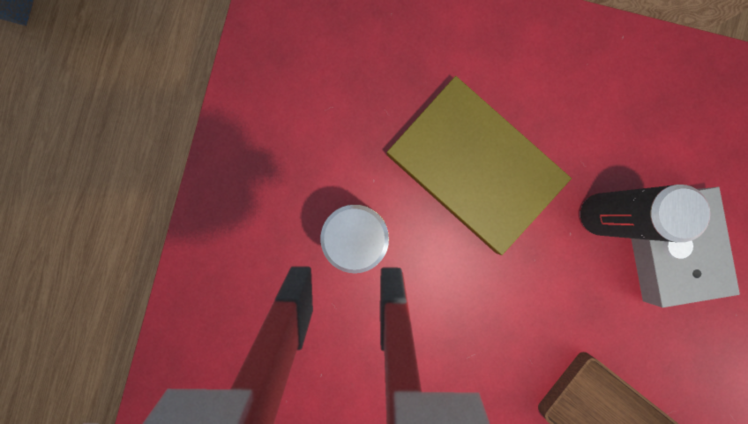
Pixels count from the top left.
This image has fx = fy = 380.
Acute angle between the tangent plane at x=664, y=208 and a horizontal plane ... 1 deg
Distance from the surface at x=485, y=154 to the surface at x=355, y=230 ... 20 cm
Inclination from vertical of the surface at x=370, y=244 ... 90 deg
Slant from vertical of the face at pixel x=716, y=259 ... 90 deg
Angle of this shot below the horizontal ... 88 deg
